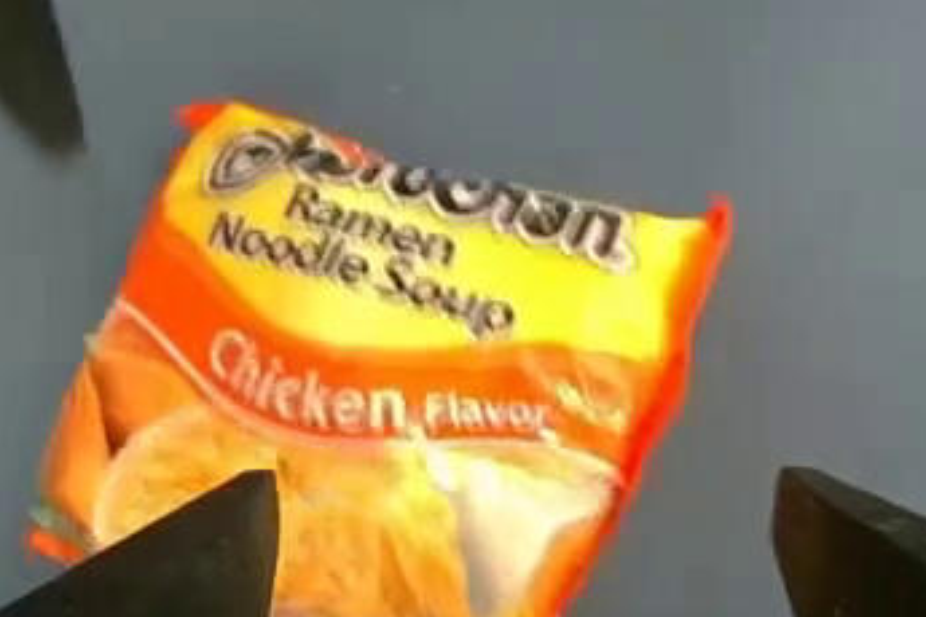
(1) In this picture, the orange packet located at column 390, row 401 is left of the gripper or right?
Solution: left
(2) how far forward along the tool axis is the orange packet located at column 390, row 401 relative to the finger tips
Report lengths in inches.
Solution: 2.3
